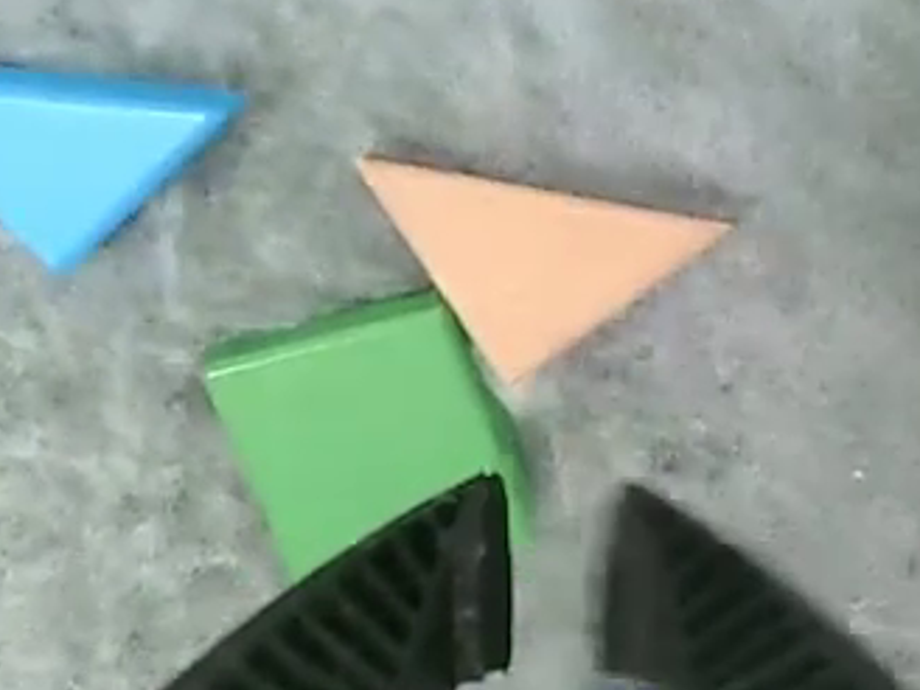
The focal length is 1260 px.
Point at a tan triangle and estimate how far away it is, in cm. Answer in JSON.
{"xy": [534, 256], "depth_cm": 16.0}
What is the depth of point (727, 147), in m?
0.161
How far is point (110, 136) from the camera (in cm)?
15.1
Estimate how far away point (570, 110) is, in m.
0.159
